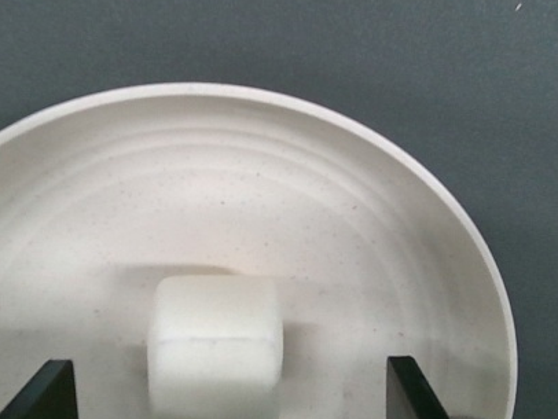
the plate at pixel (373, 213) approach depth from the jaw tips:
0.01 m
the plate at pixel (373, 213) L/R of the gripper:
right
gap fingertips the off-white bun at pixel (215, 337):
0.03 m
